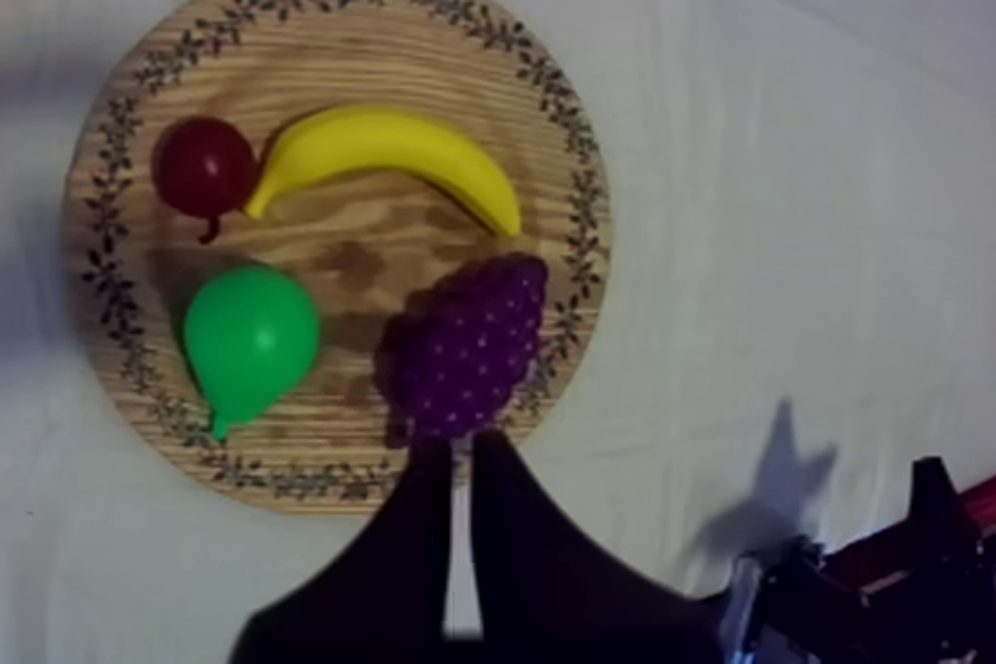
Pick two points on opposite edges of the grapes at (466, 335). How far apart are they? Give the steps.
True size ≈ 8.4 cm
Endpoints: (438, 283), (505, 405)
Size in pixels = √((505 - 438)² + (405 - 283)²) = 139 px
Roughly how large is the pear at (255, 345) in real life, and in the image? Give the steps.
True size ≈ 7.4 cm
Endpoints: (231, 271), (275, 403)
Size in pixels = √((275 - 231)² + (403 - 271)²) = 139 px
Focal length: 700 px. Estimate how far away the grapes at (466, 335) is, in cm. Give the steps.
Depth = focal length × true size / size in pixels = 700 × 8.4 / 139 = 42.3 cm
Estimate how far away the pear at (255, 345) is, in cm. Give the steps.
Depth = focal length × true size / size in pixels = 700 × 7.4 / 139 = 37.3 cm
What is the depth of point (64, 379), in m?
0.35
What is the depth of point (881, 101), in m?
0.57
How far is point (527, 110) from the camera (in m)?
0.43
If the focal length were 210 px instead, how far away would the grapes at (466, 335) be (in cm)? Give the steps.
Depth = focal length × true size / size in pixels = 210 × 8.4 / 139 = 12.7 cm
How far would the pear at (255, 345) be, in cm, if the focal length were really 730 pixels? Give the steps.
Depth = focal length × true size / size in pixels = 730 × 7.4 / 139 = 38.9 cm
